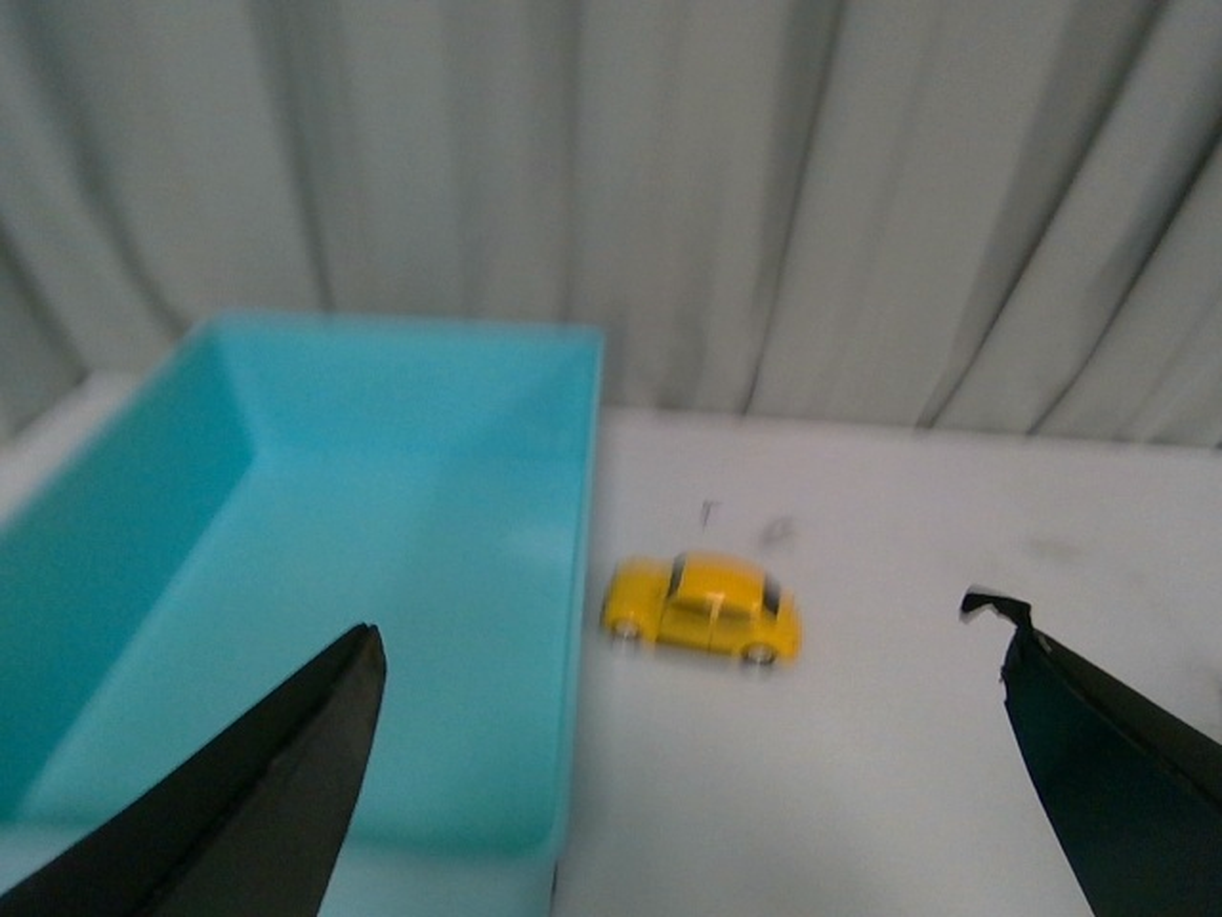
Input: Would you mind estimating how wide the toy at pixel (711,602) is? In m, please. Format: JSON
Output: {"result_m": 0.049}
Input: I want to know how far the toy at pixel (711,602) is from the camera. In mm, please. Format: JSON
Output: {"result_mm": 383}
